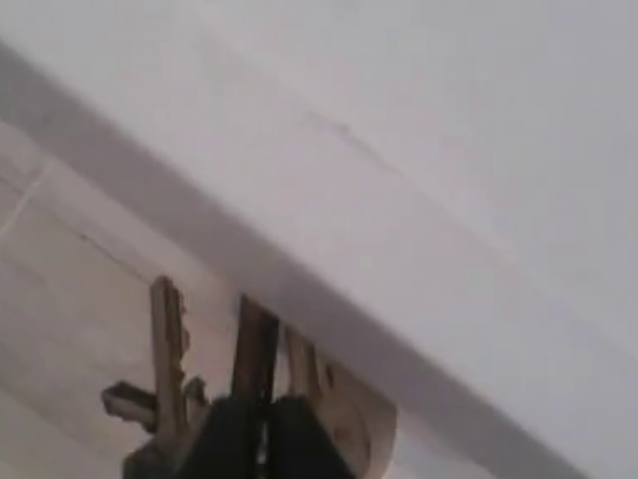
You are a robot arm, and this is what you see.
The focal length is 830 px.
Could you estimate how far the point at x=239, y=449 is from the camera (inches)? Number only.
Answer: 3.8
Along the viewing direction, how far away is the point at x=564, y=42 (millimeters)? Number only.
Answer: 152
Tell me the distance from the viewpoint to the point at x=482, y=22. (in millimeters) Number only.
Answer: 144
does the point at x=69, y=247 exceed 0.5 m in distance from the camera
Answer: No.
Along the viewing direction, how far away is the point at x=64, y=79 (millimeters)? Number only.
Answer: 99
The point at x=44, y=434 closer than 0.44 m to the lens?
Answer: Yes.
